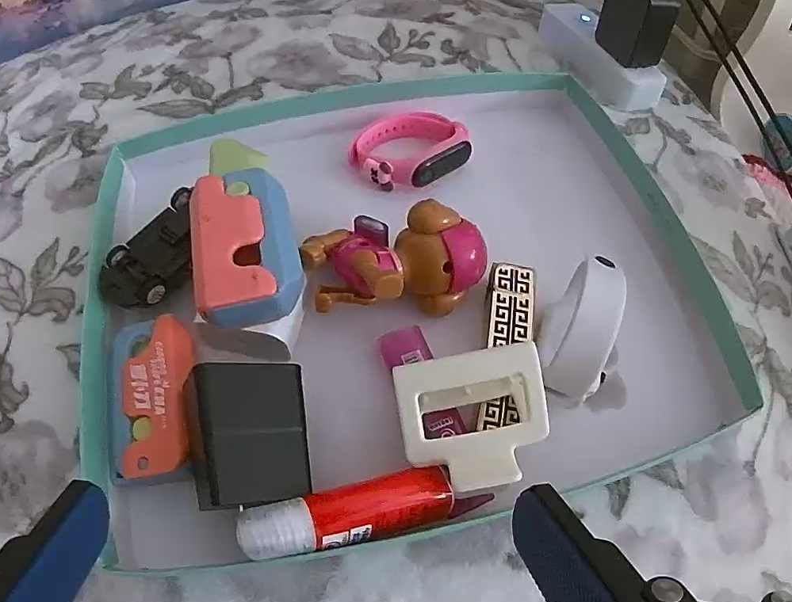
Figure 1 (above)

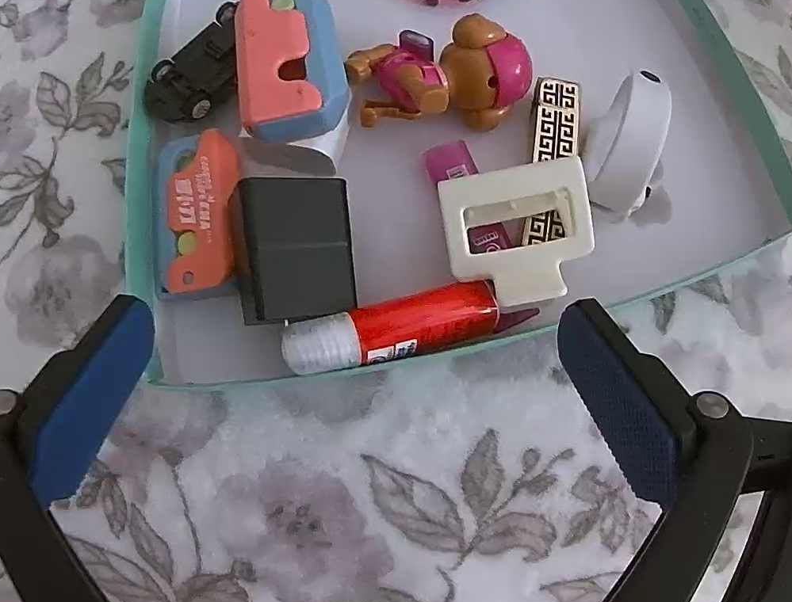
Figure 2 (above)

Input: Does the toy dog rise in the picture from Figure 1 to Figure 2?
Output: Yes
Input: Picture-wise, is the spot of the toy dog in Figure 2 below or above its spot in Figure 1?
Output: Above
